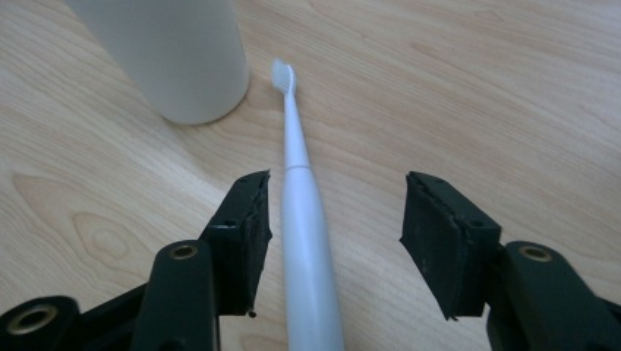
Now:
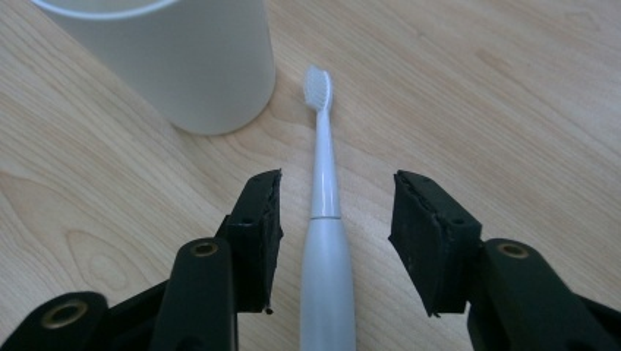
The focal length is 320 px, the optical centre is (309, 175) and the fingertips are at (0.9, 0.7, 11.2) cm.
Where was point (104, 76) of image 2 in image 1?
[108, 92]
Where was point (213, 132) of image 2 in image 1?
[198, 121]
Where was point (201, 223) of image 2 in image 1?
[193, 195]
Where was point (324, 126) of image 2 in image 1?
[290, 104]
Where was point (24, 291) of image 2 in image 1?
[33, 269]
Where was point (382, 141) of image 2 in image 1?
[342, 114]
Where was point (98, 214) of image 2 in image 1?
[102, 197]
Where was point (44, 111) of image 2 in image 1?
[56, 124]
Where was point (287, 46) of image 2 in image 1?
[258, 55]
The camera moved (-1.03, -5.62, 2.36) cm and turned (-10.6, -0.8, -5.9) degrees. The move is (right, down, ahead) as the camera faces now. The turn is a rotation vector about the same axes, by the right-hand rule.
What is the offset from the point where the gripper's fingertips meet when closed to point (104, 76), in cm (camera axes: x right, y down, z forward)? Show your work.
In image 1: (108, 92)
Lens distortion: small
With the camera's turn undone = (108, 92) rotated by (10.6, 0.8, 5.9) degrees = (113, 4)
Parallax in y = 4 - 76 = -72 px
Pixels from centre = 4 - 175 = -171 px
Depth = (focal length * move down - pixels from centre * move ahead) / parallax = (320 * (-5.62) - (-171) * 2.36) / (-72) = (-1798.4 - (-403.56)) / (-72) = -1394.84 / (-72) = 19.4 cm
Right of the camera ≈ -12.6 cm
Down from the camera ≈ -6.0 cm
From the fingertips = (right, down, depth) - fingertips = (-12.6, -6.0, 19.4) - (0.9, 0.7, 11.2) = (-13.5, -6.7, 8.2) cm
Between the fingers? no
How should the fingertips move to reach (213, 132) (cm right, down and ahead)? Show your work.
In image 1: (198, 121)
Lens distortion: small
With the camera's turn undone = (198, 121) rotated by (10.6, 0.8, 5.9) degrees = (207, 46)
Parallax in y = 46 - 132 = -86 px
Pixels from centre = 46 - 175 = -129 px
Depth = (focal length * move down - pixels from centre * move ahead) / parallax = (320 * (-5.62) - (-129) * 2.36) / (-86) = (-1798.4 - (-304.44)) / (-86) = -1493.96 / (-86) = 17.4 cm
Right of the camera = (x - centre x) * depth / focal length = (213 - 309) * 17.4 / 320 = -5.2 cm
Down from the camera = (y - centre y) * depth / focal length = (132 - 175) * 17.4 / 320 = -2.3 cm
From the fingertips = (right, down, depth) - fingertips = (-5.2, -2.3, 17.4) - (0.9, 0.7, 11.2) = (-6.1, -3.0, 6.2) cm
Between the fingers? no
